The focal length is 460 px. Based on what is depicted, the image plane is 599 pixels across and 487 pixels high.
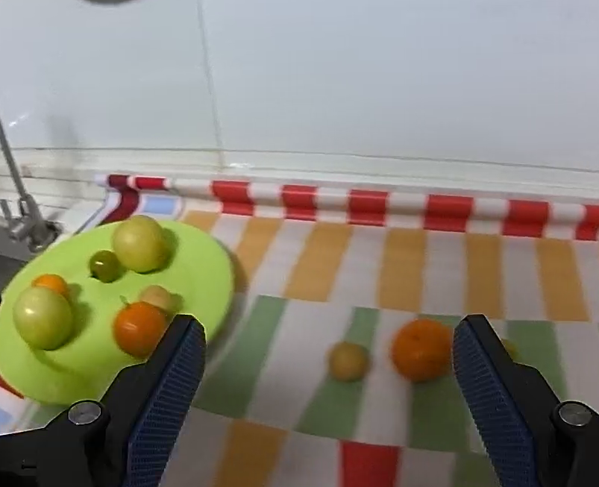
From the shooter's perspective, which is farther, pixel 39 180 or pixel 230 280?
pixel 39 180

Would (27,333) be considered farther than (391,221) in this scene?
No

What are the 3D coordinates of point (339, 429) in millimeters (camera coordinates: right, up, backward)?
(23, -115, -267)

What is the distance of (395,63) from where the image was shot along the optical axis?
360 mm

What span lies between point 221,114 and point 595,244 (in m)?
0.387

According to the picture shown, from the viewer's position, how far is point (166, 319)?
33.4 cm

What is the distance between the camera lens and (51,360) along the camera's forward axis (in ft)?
1.034

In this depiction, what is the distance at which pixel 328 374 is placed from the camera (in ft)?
0.992

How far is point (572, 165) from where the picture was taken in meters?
0.367

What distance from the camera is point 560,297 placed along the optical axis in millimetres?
328

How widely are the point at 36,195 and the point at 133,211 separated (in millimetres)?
182

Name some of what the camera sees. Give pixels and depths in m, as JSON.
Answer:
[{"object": "small yellow-green fruit", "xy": [349, 361], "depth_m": 0.288}, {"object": "lime green plate", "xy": [204, 274], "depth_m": 0.378}]

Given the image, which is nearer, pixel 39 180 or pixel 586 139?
pixel 586 139

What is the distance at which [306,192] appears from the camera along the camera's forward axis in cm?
42.8

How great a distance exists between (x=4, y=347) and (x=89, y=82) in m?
0.298

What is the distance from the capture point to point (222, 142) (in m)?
0.455

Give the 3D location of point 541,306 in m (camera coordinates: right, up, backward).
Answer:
(0.189, -0.053, -0.325)

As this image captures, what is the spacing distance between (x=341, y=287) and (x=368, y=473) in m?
0.164
